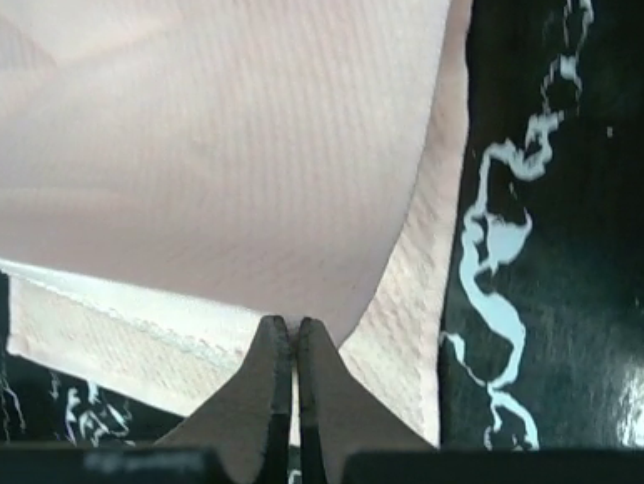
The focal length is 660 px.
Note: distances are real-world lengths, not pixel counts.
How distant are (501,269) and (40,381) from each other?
0.27 meters

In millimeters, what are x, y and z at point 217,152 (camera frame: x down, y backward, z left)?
(-36, -263, 42)

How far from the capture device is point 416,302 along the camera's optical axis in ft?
0.81

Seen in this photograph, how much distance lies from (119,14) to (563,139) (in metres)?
0.19

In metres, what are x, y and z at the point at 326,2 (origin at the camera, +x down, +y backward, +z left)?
(-0.086, -0.235, -0.001)

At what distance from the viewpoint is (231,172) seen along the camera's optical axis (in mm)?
260

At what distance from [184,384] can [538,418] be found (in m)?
0.16

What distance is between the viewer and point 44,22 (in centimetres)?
30.6

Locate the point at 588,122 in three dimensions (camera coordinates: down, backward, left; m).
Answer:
(-0.038, -0.209, -0.084)

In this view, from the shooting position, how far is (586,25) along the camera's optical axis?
0.20m

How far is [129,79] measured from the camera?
285 mm

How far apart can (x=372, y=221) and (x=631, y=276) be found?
87 mm

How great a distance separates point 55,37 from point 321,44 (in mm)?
145

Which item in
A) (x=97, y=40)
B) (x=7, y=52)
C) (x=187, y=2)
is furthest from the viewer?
(x=7, y=52)

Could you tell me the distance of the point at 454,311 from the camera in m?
0.24

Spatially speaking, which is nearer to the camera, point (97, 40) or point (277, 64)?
point (277, 64)

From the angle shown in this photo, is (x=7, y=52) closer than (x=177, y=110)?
No

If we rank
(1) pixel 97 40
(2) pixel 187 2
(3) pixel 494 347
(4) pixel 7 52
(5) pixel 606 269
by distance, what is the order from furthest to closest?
(4) pixel 7 52 > (1) pixel 97 40 > (2) pixel 187 2 > (3) pixel 494 347 > (5) pixel 606 269

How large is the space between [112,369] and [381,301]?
158 millimetres

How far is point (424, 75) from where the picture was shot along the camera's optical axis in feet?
0.73

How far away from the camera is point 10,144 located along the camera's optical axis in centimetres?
31.1

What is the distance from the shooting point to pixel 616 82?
0.666ft
